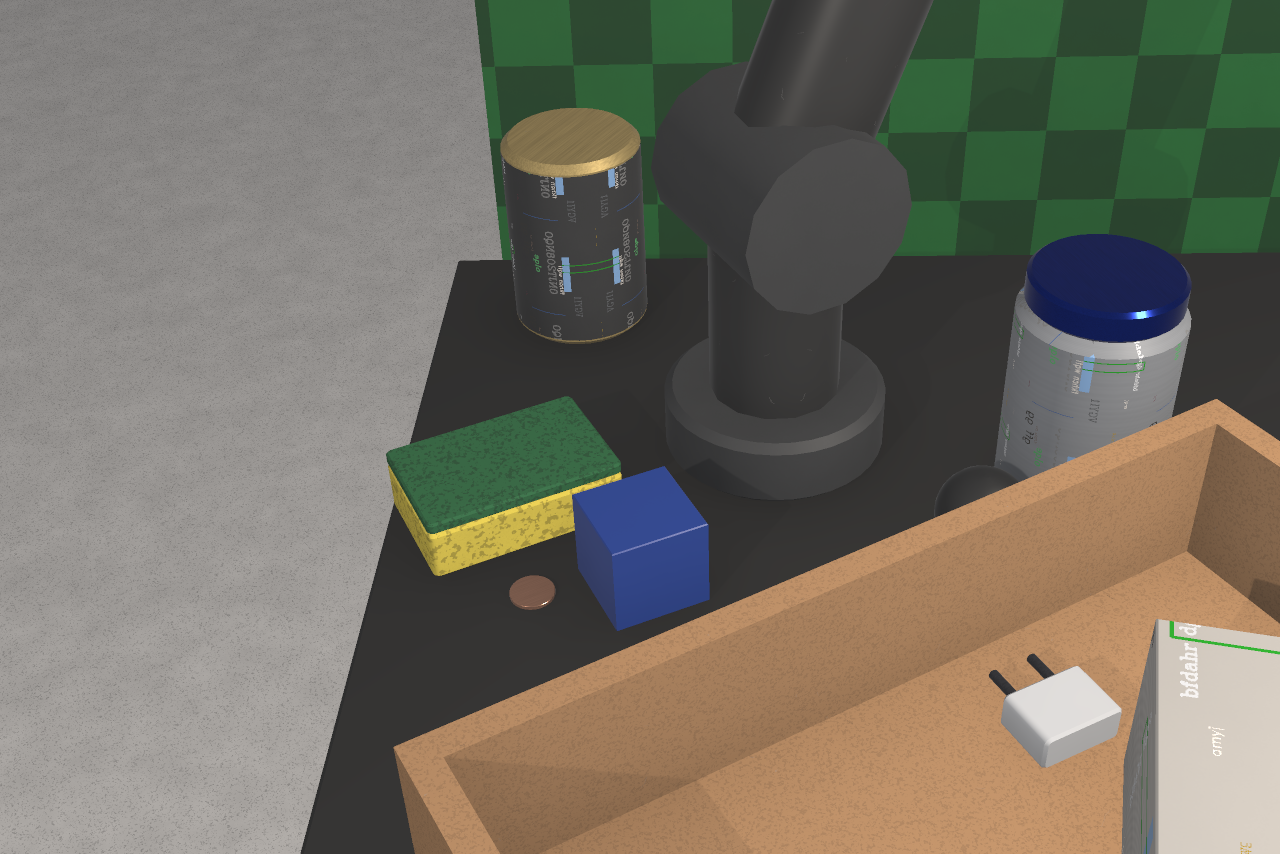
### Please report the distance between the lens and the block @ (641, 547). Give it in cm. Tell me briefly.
Looks like 64.8 cm.

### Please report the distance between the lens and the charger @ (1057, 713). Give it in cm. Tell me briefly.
Looks like 59.8 cm.

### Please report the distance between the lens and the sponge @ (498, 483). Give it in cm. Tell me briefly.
Looks like 70.4 cm.

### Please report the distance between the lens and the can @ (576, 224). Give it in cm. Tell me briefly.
Looks like 80.0 cm.

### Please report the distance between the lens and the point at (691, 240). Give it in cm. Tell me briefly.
Looks like 115.8 cm.

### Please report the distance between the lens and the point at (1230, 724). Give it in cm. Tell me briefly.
Looks like 51.1 cm.

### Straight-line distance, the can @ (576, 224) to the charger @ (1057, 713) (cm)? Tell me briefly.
I get 35.4 cm.

